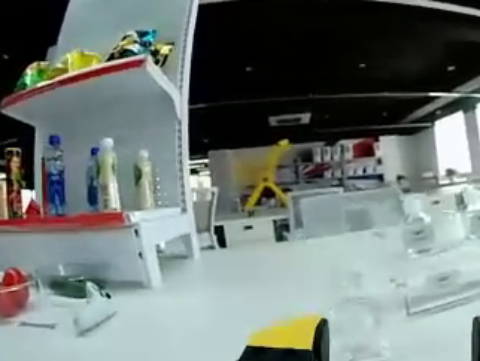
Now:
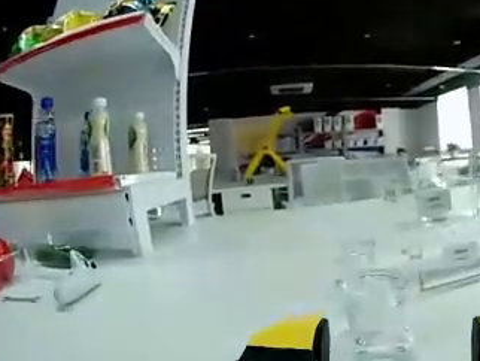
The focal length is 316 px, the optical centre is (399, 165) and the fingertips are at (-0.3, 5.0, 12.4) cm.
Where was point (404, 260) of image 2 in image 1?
[391, 288]
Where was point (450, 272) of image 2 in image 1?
[435, 297]
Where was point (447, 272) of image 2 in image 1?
[432, 297]
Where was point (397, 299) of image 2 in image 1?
[375, 321]
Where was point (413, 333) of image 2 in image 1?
[392, 350]
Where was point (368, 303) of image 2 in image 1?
[352, 325]
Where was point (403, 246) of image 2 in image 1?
[390, 276]
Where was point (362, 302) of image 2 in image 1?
[347, 326]
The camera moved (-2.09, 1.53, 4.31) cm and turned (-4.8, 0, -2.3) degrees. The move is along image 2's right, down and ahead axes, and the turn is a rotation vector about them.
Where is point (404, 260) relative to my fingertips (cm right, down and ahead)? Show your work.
In image 1: (391, 288)
Lens distortion: too large to triangulate
Estimated depth ≈ 36.5 cm
Right of the camera ≈ 0.6 cm
Down from the camera ≈ 11.4 cm
Offset = (right, down, depth) - fingertips = (0.6, 11.4, 36.5) - (-0.3, 5.0, 12.4) = (0.9, 6.4, 24.1) cm
Would the fingertips close on that exact spot? no
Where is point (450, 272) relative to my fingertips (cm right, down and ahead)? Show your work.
In image 1: (435, 297)
Lens distortion: small
Without the rotation = (435, 297) rotated by (4.8, 0, 2.3) degrees = (429, 268)
Disparity in x = 429 - 450 = -21 px
Pixels from centre = 429 - 399 = 30 px
Depth = (focal length × move right - pixels from centre × move ahead) / disparity = (316 × (-2.09) - 30 × 4.31) / (-21) = (-660.44 - 129.3) / (-21) = -789.74 / (-21) = 37.6 cm
Right of the camera ≈ 6.4 cm
Down from the camera ≈ 13.4 cm
Offset = (right, down, depth) - fingertips = (6.4, 13.4, 37.6) - (-0.3, 5.0, 12.4) = (6.7, 8.4, 25.2) cm
Would the fingertips close on that exact spot? no
